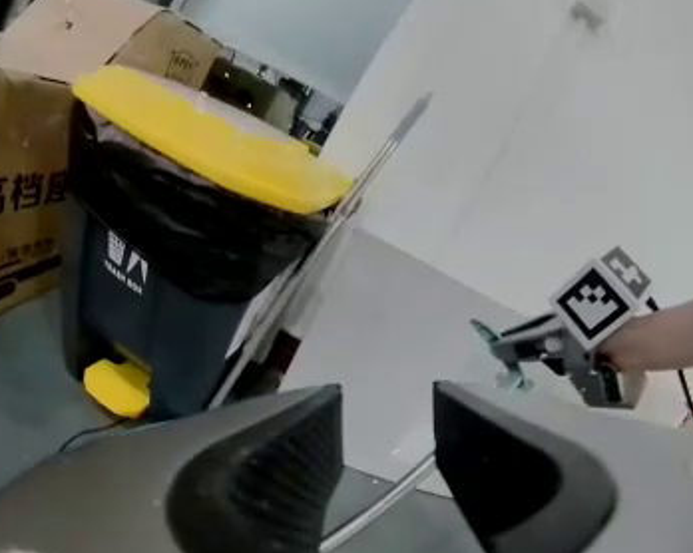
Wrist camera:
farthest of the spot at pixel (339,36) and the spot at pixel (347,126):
the spot at pixel (339,36)
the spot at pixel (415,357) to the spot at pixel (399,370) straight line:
4 centimeters
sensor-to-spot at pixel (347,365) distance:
54 centimeters
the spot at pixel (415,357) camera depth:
52 centimeters
